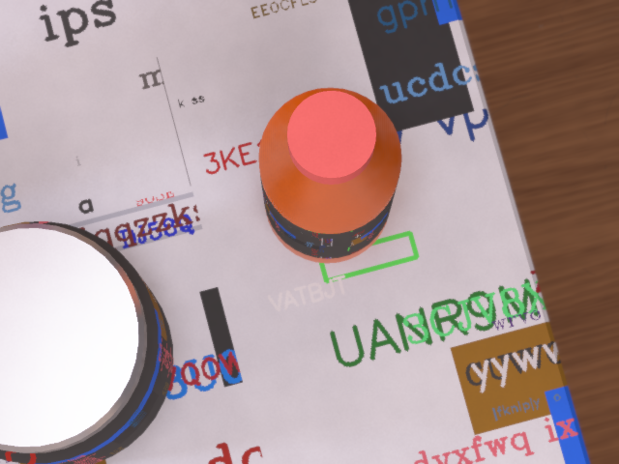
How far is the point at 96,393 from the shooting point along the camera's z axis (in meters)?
0.66

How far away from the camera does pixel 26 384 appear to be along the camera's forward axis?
0.66m

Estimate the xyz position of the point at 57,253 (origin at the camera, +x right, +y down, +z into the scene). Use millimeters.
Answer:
(-89, 8, 666)

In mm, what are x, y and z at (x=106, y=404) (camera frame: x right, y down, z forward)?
(-71, 60, 658)

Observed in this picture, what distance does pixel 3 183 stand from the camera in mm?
773

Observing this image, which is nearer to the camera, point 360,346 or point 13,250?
point 13,250

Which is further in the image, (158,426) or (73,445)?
(158,426)

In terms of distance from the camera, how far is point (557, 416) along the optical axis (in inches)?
29.91

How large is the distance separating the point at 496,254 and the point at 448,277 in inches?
0.87

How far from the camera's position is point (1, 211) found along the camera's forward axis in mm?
772

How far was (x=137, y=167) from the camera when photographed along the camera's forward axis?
0.77m

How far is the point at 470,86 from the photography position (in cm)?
77.9

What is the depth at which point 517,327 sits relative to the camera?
0.77 meters

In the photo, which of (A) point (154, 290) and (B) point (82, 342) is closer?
(B) point (82, 342)

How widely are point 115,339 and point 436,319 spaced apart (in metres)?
0.16

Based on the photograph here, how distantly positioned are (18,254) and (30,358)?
3.7 centimetres

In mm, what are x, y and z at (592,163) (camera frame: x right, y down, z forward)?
(239, -58, 1586)

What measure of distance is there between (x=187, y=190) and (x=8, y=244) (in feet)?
0.40

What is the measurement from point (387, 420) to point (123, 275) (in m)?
0.15

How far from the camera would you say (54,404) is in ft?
2.16

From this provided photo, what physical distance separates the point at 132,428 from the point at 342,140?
5.94 inches
